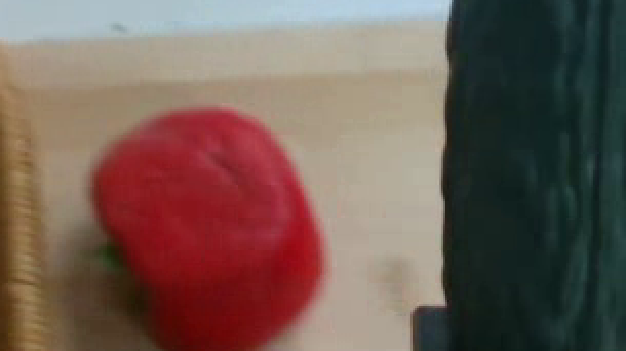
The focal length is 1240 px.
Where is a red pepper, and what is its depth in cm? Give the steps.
Pixel: (202, 208)
Edge pixels: (161, 118), (265, 341)
Size in the image = √((265 - 161)² + (341 - 118)²) = 246 px
Physical size ≈ 7.7 cm
Distance from the camera = focal length × physical size / size in the image = 1240 × 7.7 / 246 = 38.8 cm
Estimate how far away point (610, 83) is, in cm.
13.3
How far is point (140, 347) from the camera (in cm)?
41.8
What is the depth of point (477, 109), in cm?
14.1
